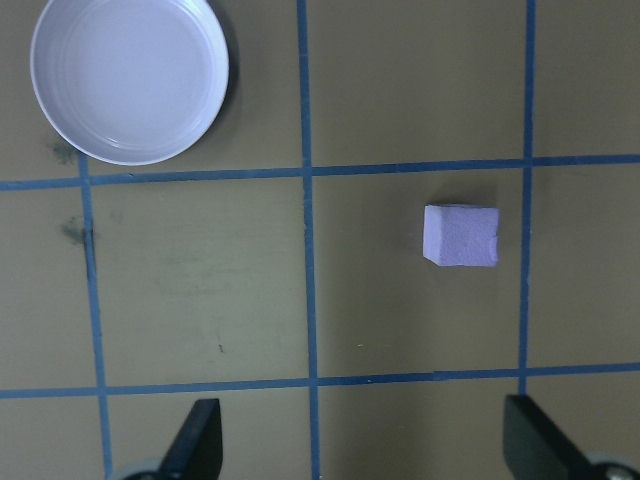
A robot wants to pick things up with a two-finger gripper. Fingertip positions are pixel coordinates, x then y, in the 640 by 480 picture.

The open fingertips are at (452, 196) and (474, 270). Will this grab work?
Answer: Yes

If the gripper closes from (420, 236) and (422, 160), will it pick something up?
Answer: No

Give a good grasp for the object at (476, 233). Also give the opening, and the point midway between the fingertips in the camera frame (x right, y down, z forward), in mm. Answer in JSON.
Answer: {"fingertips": [[454, 270], [456, 195]], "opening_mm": 78, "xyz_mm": [135, -4, 481]}

